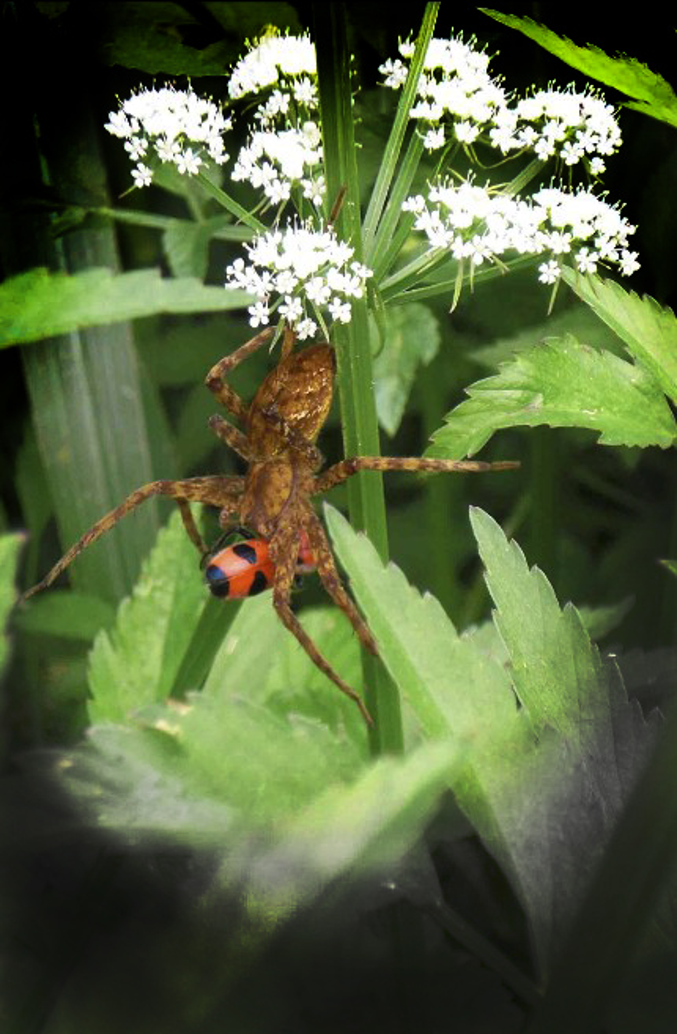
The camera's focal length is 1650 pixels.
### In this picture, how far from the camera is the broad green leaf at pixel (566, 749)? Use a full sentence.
In camera coordinates, the broad green leaf at pixel (566, 749) has a depth of 0.116m.

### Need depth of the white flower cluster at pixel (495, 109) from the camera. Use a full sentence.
The white flower cluster at pixel (495, 109) is at a depth of 0.122m.

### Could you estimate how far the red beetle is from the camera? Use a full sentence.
The red beetle has a depth from the camera of 0.121m.

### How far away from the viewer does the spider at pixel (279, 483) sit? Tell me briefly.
The spider at pixel (279, 483) is at a depth of 0.123m.

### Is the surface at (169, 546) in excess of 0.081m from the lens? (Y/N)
Y

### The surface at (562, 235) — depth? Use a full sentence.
The estimated depth of the surface at (562, 235) from the camera is 0.120m.

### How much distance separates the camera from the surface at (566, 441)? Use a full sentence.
From the viewpoint of this photo, the surface at (566, 441) is 0.131m away.

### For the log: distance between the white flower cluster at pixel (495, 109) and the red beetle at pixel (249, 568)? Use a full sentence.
A string stretched from the white flower cluster at pixel (495, 109) to the red beetle at pixel (249, 568) would measure 0.038m.

